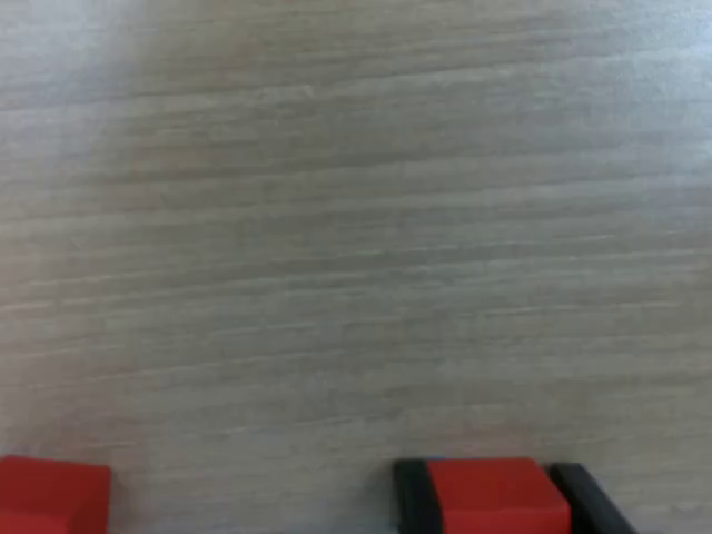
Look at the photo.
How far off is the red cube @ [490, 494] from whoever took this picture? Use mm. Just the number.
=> 141
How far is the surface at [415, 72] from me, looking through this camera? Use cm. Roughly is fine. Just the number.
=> 15
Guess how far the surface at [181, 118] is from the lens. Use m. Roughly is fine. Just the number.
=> 0.15
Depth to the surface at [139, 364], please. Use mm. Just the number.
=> 155
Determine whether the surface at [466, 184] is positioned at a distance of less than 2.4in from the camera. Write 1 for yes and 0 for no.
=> 0
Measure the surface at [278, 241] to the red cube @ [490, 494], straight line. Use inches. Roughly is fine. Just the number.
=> 3
